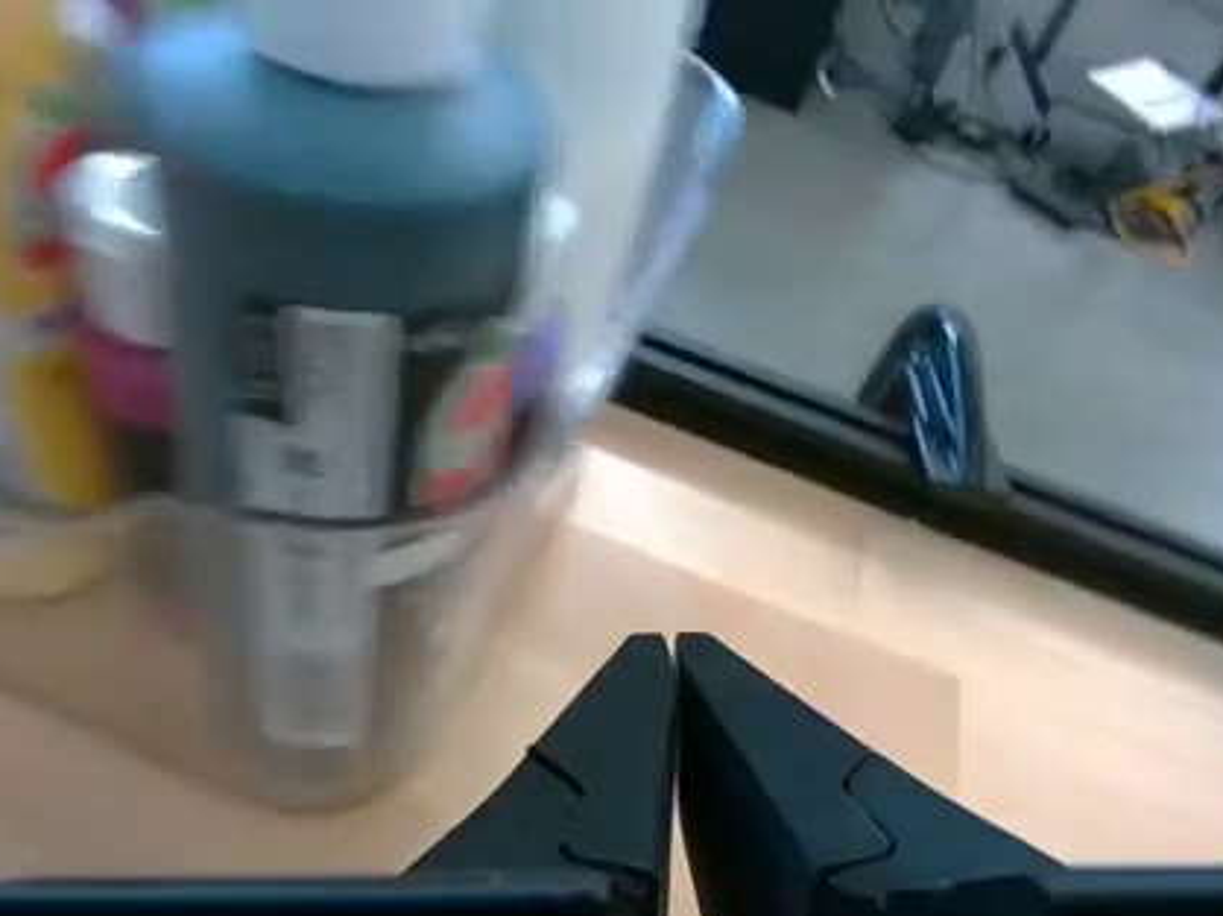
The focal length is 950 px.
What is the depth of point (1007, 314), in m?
1.994
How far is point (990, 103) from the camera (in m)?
2.584
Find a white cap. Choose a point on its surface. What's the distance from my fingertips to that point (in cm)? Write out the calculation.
Where the fingertips would meet: at (692, 680), depth: about 10.9 cm
White cap: at (381, 59), depth: about 10.5 cm
Ahead = object depth - fingertip depth = 10.5 - 10.9 = -0.4 cm
Right of the fingertips: about -3.5 cm
Down from the fingertips: about -6.9 cm
Total distance = sqrt(ahead^2 + right^2 + down^2) = sqrt((-0.4)^2 + (-3.5)^2 + (-6.9)^2) = 7.7 cm
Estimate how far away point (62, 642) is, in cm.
20.7
